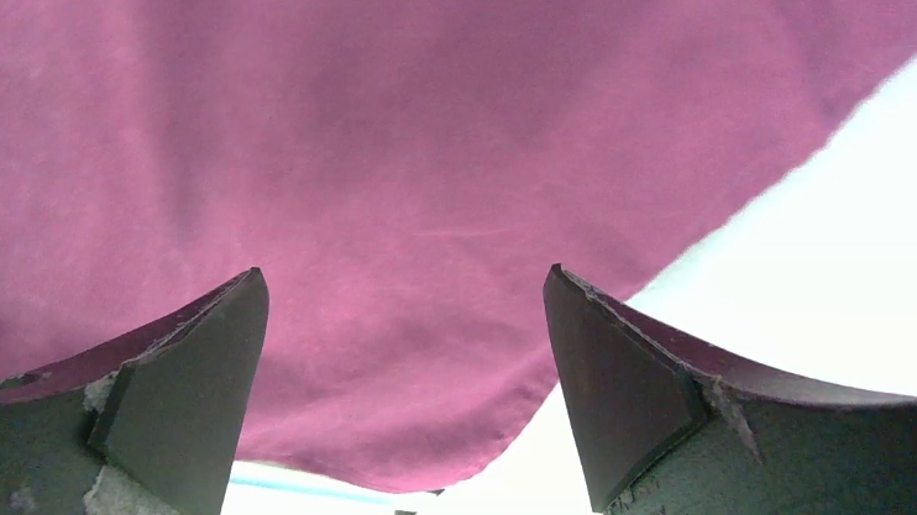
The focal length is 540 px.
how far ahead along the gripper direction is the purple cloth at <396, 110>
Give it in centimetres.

5.3 cm

